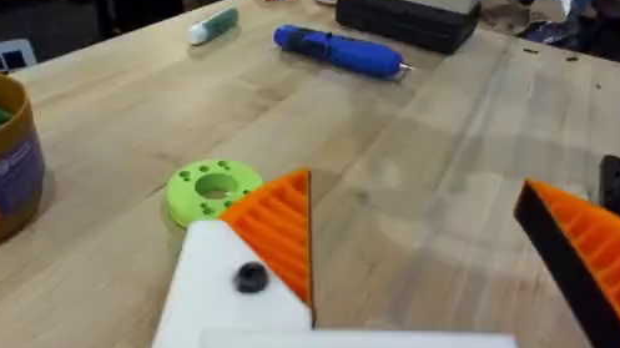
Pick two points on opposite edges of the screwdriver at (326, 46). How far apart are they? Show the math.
Real size ≈ 21.8 cm
Edges: (275, 34), (411, 68)
Size in the image = sqrt((411 - 275)^2 + (68 - 34)^2) = 140 px
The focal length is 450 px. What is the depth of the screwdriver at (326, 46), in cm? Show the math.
Distance from the camera = focal length * real size / size in the image = 450 * 21.8 / 140 = 70.1 cm
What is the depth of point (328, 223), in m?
0.415
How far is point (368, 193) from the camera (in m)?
0.456
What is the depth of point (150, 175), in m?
0.448
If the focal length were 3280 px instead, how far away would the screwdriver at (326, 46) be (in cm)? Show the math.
Distance from the camera = focal length * real size / size in the image = 3280 * 21.8 / 140 = 510.7 cm
